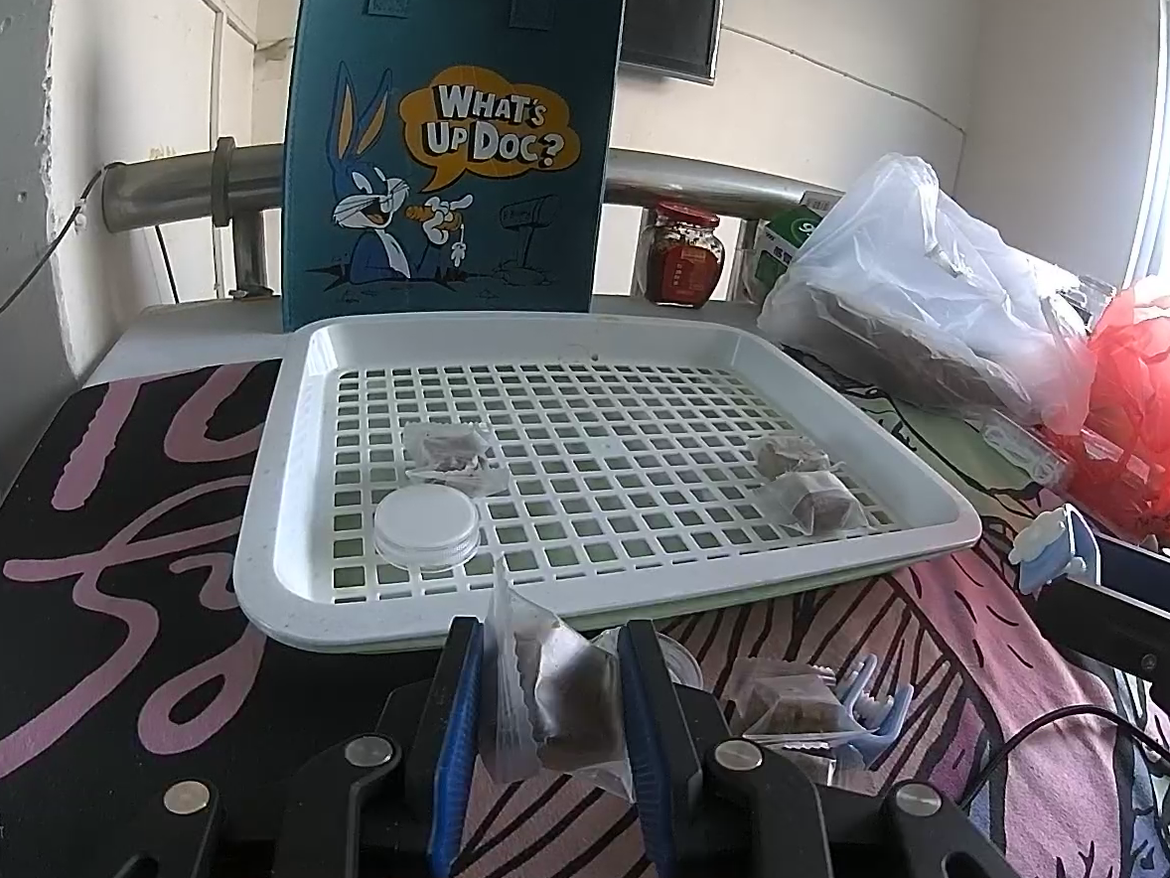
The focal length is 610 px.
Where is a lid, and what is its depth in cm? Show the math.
Location: (424, 526)
Edges: (373, 526), (478, 526)
Span in pixels = 478 − 373 = 105 px
Physical span ≈ 3.8 cm
Depth = focal length × physical span / span in pixels = 610 × 3.8 / 105 = 22.1 cm
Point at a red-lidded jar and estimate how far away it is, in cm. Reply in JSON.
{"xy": [683, 253], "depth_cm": 55.3}
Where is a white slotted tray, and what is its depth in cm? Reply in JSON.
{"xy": [623, 424], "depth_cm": 32.4}
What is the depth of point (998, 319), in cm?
40.3
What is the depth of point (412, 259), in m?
0.45
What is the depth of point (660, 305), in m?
0.59
